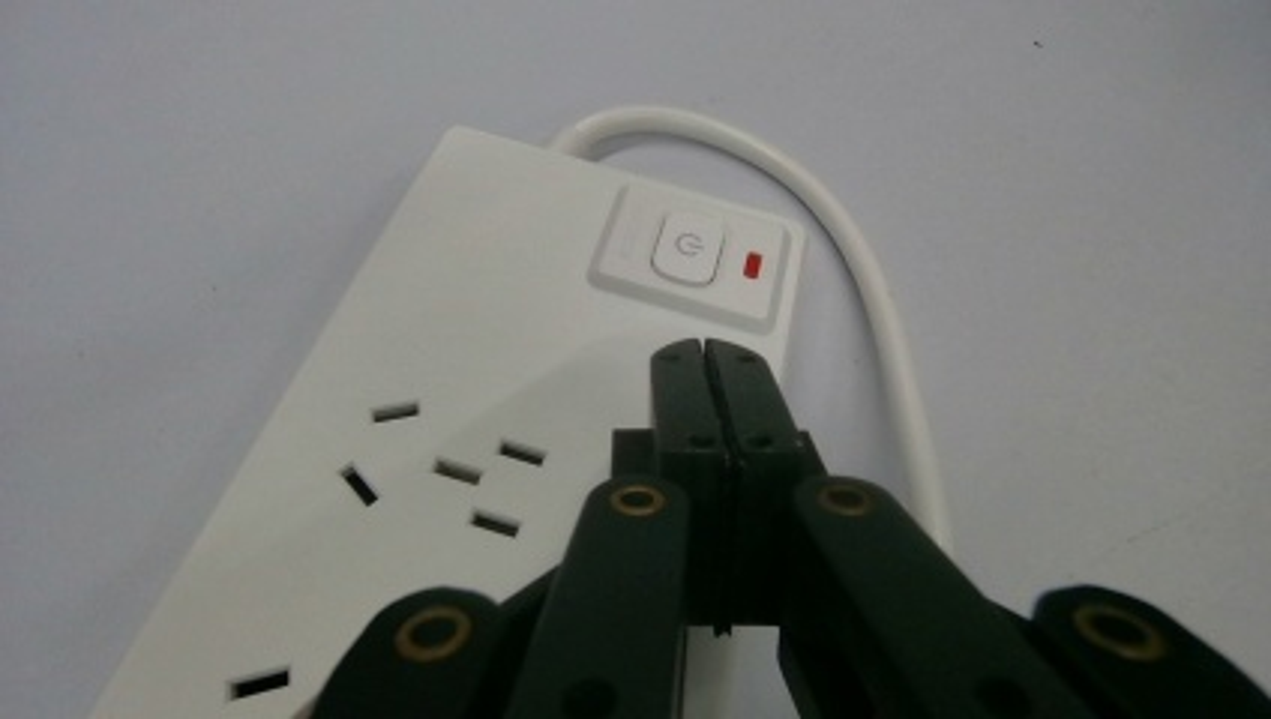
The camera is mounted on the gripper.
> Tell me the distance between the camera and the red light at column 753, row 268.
5.3 in.
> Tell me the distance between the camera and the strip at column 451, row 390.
4.6 in.
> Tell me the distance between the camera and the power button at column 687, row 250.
5.3 in.
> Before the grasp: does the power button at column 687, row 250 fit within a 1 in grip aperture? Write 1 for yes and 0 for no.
1
